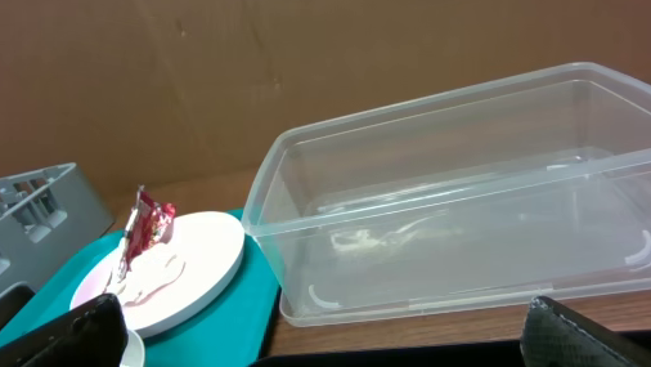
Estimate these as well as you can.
larger camera distance point (566, 150) or point (260, 211) - Point (566, 150)
point (260, 211) distance from point (566, 150) - 32.1 centimetres
closer one (point (640, 124), point (380, 19)) - Point (640, 124)
camera-to-point (175, 196) distance - 65.1 centimetres
